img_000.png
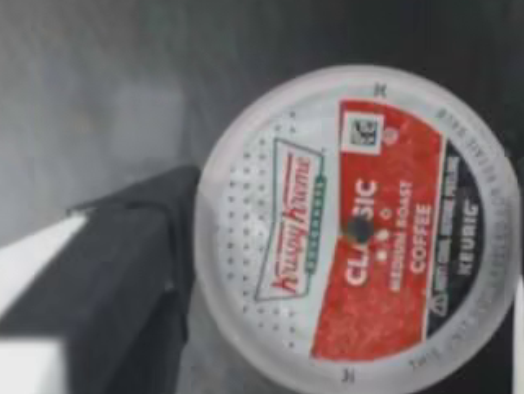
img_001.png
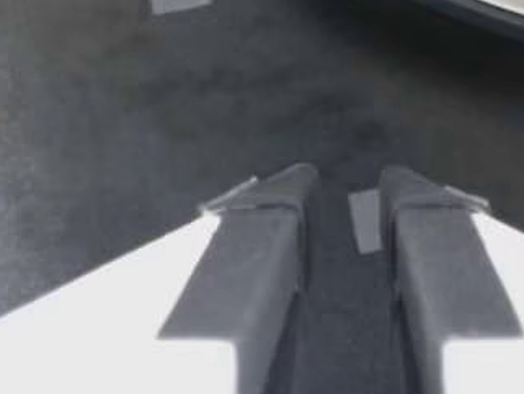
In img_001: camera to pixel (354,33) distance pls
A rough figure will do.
~13 inches.
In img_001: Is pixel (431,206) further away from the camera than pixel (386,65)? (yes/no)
No.
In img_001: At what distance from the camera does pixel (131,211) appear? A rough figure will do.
~13 inches.
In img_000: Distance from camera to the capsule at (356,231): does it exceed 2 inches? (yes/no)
Yes.
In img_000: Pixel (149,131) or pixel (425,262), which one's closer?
Pixel (425,262).
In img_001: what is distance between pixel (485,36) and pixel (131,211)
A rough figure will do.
~5 inches.
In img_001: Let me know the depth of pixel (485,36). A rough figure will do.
~13 inches.
